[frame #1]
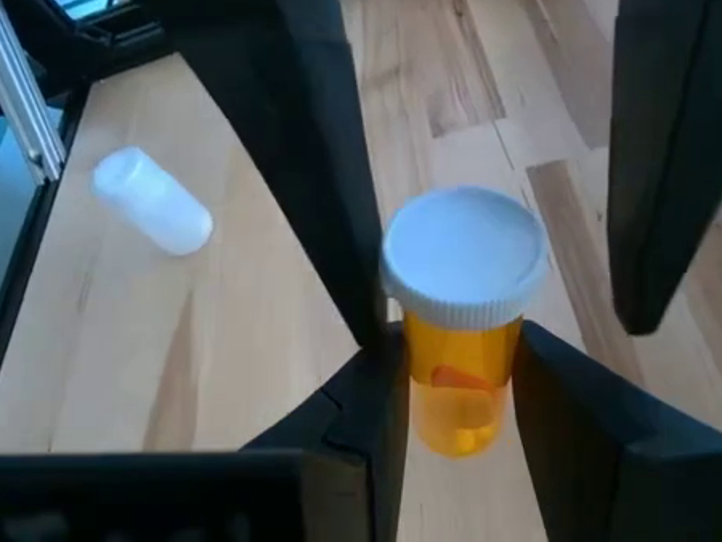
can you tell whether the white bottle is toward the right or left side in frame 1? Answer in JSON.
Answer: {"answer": "left"}
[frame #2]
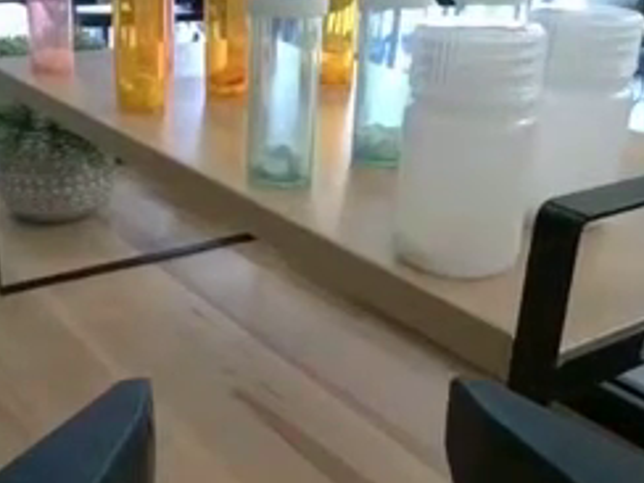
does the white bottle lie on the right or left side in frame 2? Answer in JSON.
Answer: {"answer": "right"}
